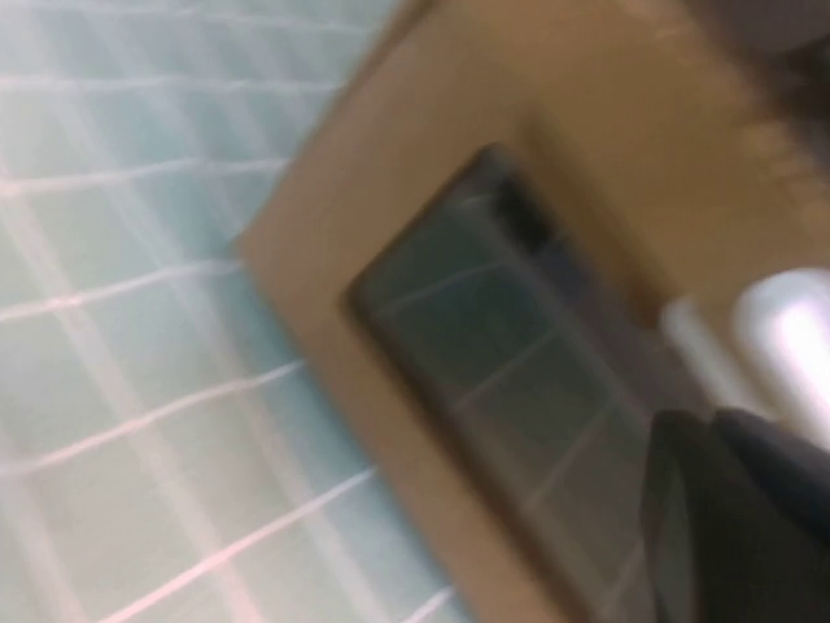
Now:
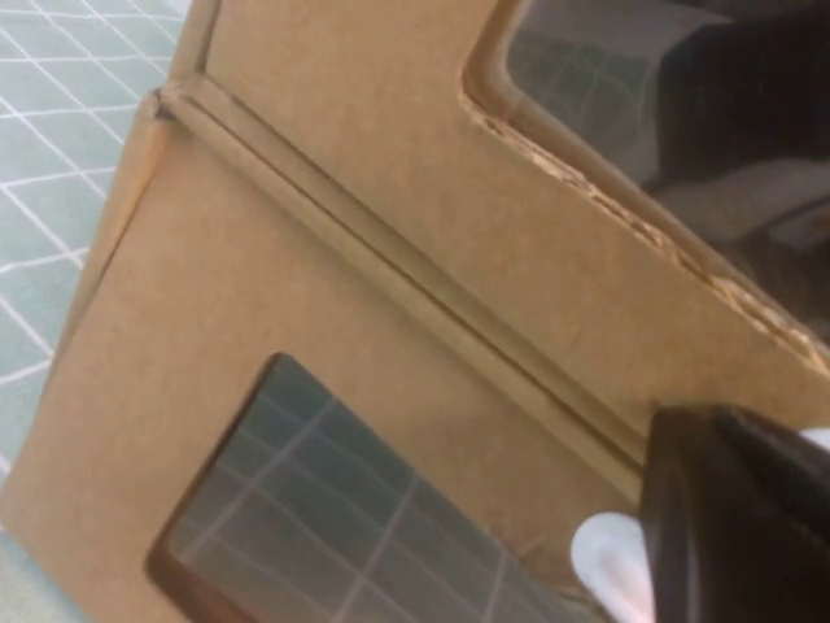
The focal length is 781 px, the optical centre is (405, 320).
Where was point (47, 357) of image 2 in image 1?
[257, 166]
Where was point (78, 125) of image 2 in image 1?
out of view
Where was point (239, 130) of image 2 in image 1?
out of view
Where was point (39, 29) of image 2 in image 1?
out of view
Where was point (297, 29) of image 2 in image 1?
out of view
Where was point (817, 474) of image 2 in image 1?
on the gripper
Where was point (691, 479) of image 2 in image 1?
on the gripper
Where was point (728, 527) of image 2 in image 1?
on the gripper
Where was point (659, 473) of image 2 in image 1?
on the gripper
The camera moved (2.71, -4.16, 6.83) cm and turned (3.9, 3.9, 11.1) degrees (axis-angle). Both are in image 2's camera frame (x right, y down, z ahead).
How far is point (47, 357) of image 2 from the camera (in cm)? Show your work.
In image 1: (257, 166)
Lens distortion: small
Corrected for the turn = (257, 166) rotated by (-3.9, -3.9, -11.1) degrees = (181, 255)
Parallax in x = 181 - 47 = 134 px
Pixels from centre = 181 - 405 = -224 px
Depth = (focal length * move right - pixels from centre * move ahead) / parallax = (781 * 2.71 - (-224) * 6.83) / 134 = (2116.51 - (-1529.92)) / 134 = 3646.43 / 134 = 27.2 cm
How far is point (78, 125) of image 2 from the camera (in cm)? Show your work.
In image 1: out of view, so can't triangulate
Depth by eye ~ 39.4 cm
